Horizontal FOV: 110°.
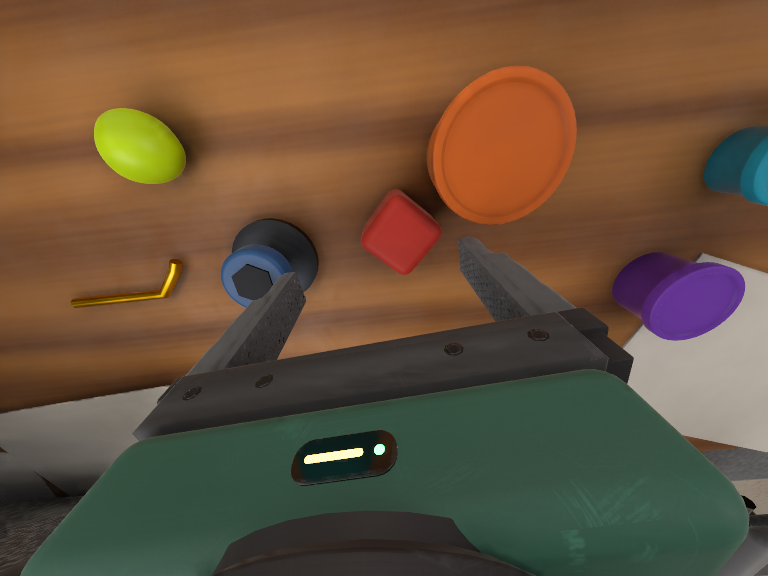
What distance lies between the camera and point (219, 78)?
19.1cm

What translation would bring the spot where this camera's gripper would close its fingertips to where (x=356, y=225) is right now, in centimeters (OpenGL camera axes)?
(-2.0, 4.4, -5.3)

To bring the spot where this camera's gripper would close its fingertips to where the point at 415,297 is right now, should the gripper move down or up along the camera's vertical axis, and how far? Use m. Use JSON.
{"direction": "down", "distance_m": 0.021}

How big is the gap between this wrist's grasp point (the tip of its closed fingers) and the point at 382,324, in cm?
11.1

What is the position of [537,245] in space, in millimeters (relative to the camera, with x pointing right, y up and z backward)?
(141, 39, -248)

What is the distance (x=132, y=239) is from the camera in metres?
0.24

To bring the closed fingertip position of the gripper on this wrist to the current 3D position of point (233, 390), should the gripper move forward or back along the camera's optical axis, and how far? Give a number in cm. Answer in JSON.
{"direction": "back", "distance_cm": 11.4}

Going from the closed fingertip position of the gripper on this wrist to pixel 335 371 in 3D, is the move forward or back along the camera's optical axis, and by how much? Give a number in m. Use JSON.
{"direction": "back", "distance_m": 0.116}

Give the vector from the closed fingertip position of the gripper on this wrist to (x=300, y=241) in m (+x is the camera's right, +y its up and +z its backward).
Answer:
(-0.069, 0.029, -0.049)

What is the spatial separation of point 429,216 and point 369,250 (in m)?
0.05

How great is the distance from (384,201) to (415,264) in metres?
0.05

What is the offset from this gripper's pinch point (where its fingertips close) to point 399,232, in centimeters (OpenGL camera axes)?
(1.5, 2.8, -0.7)

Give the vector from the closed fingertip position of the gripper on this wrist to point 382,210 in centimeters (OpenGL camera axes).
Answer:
(0.3, 4.3, -0.5)

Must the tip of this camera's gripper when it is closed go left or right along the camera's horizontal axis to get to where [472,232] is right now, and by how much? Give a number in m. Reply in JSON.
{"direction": "right", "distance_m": 0.083}

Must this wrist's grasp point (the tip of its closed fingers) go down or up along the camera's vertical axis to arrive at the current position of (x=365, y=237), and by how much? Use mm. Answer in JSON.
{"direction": "up", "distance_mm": 26}

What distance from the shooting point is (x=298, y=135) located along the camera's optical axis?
0.680 feet

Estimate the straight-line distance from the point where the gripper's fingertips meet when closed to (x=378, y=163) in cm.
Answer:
9.4

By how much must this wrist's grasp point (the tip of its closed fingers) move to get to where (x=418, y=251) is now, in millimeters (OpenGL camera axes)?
(29, 16, -14)

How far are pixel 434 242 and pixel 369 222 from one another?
5.2cm

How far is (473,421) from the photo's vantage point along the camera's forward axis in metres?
0.05
